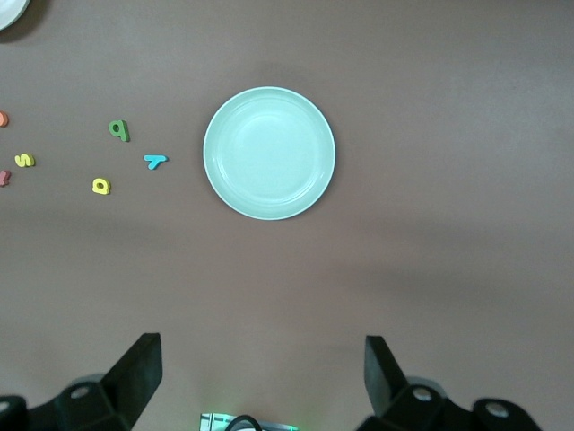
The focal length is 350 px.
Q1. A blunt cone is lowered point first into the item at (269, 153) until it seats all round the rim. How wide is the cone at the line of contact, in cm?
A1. 18.8 cm.

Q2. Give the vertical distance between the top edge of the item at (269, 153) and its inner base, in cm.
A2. 1.8 cm.

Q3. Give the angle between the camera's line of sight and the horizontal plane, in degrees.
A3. 76°.

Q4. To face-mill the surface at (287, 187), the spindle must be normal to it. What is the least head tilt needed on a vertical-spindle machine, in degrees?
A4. 2°.

